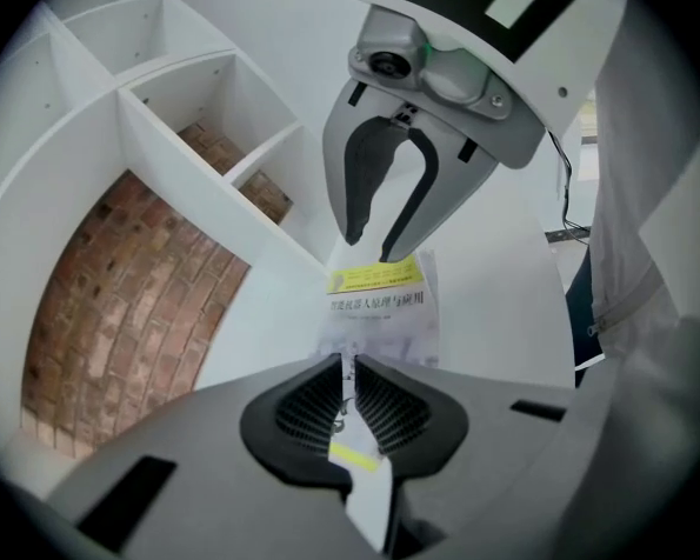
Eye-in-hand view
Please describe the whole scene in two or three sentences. Grey gripper jaws with black, ridged inner pads occupy the foreground, and another grey gripper with a camera mounted on it reaches in from above. Between them is a book with a pale cover and a yellow band. White compartments and a brick-patterned surface are visible on the left, while grey fabric appears on the right.
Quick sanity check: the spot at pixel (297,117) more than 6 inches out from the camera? Yep
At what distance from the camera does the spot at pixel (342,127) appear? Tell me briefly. 3.2 inches.
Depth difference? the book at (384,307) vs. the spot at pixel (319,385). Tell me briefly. by 5.0 inches
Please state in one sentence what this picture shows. A wide-angle view from a gripper shows a book with Chinese text on its cover, a second gripper above it, and white shelving beside a patch of brickwork.
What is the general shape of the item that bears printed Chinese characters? It is rectangular.
